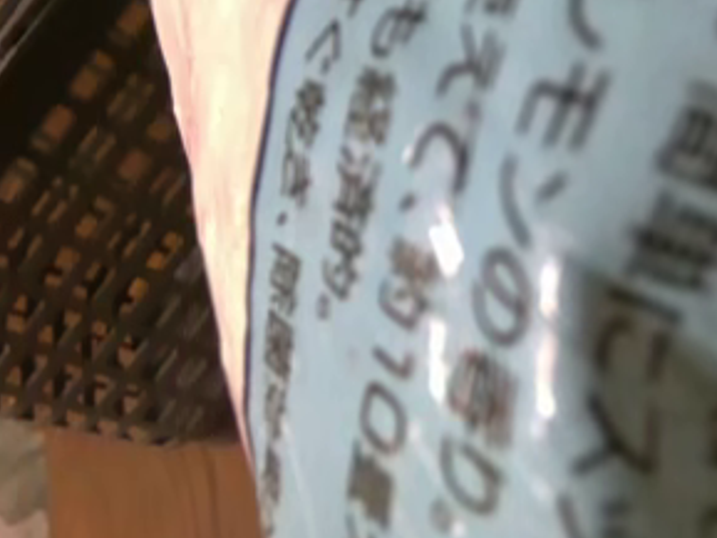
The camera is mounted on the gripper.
The z-distance from the camera to the spot at (43, 402) is 53.9 cm.
The real-world distance between the spot at (75, 291) and the spot at (26, 23) is approximately 16.3 cm.
The direct distance between the spot at (78, 400) and the spot at (102, 402) works out to 1.6 cm.
The spot at (142, 497) and the spot at (23, 417) sit about 19.2 cm from each other.
The spot at (78, 400) appears at a camera distance of 54.9 cm.
